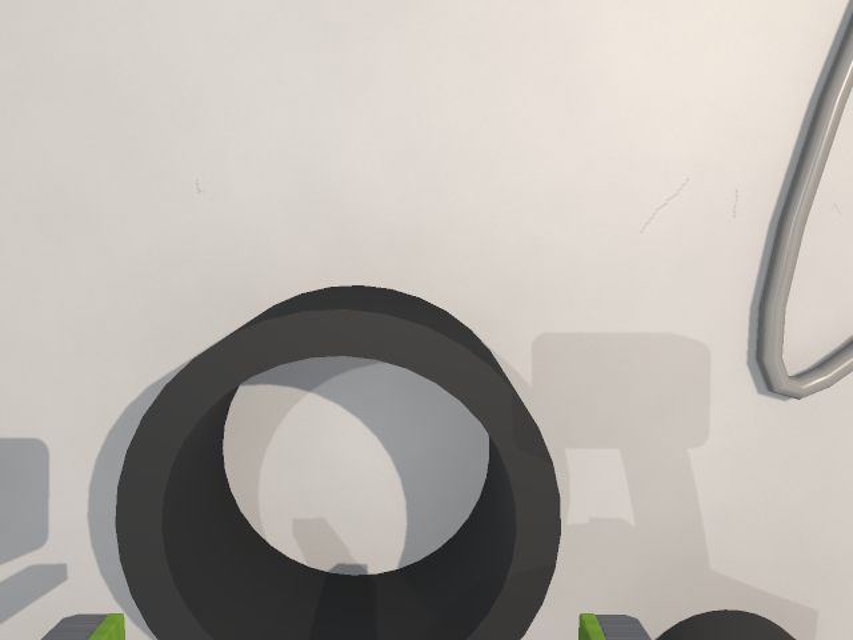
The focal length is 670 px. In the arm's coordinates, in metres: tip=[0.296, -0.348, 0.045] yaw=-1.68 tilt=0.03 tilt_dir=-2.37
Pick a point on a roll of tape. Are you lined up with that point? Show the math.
Roll of tape: pixel (277, 596)
Spot straight below the gripper: (377, 437)
Error right in the image: about -0.026 m
Error up in the image: about -0.037 m
Image right, in the arm's axes = (cos(yaw), sin(yaw)) = (cos(-1.68), sin(-1.68)) = (-0.109, -0.994)
Image up, in the arm's axes = (-sin(yaw), cos(yaw)) = (0.994, -0.109)
Move = error right * image right + error up * image up = -0.026 * (-0.109, -0.994) + (-0.037) * (0.994, -0.109) = (-0.034, 0.030) m
New position = tip + move = (0.296, -0.348) + (-0.034, 0.030) = (0.262, -0.318) m
Length of the move = sqrt((-0.034)^2 + 0.030^2) = 0.045 m
Lined up (within 0.02 m)? 0.045 >= 0.02, so no
